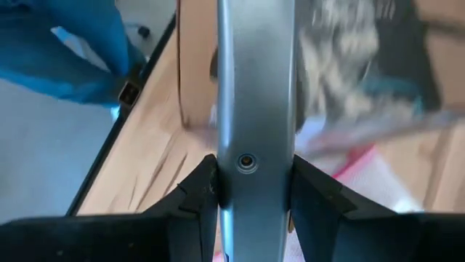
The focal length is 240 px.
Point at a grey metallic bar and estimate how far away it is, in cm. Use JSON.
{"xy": [256, 21], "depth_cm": 7.9}
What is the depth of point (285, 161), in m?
0.090
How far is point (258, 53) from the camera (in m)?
0.081
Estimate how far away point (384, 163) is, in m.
0.383
